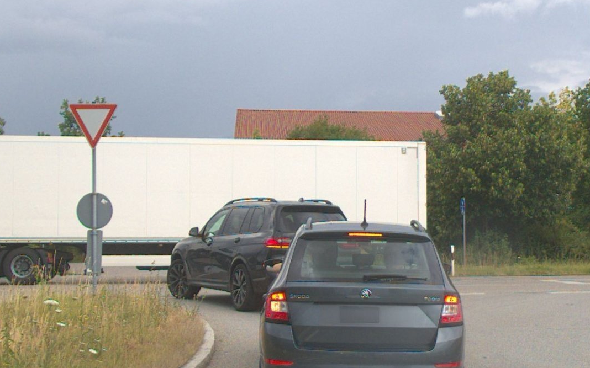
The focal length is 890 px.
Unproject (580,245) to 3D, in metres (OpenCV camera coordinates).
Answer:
(13.48, 2.75, 41.04)

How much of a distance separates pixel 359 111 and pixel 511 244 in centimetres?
2871

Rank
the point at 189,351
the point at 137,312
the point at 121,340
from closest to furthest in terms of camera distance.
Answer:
1. the point at 189,351
2. the point at 121,340
3. the point at 137,312

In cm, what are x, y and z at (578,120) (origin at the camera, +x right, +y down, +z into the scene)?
(1465, -317, 4517)

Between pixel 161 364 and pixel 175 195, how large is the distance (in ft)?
59.6

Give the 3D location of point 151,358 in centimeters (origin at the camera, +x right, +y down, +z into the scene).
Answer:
(-132, 155, 841)

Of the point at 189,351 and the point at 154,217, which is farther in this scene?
the point at 154,217

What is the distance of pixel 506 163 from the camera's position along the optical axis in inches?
1458

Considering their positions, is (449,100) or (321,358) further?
(449,100)

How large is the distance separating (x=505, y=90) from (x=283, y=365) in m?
34.8

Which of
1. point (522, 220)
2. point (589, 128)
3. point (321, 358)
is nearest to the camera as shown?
point (321, 358)

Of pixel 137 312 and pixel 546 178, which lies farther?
pixel 546 178

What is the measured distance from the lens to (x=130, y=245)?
2621 centimetres

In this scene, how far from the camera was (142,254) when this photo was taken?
2633 cm

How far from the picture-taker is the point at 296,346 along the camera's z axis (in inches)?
255

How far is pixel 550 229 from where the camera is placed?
42.1 m

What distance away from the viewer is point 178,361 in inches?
330

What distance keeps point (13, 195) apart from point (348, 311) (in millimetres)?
20959

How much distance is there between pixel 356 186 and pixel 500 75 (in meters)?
16.4

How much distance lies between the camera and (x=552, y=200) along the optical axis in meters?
39.2

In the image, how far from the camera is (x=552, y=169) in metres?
37.8

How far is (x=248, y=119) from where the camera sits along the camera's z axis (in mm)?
64211

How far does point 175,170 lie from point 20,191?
427 cm
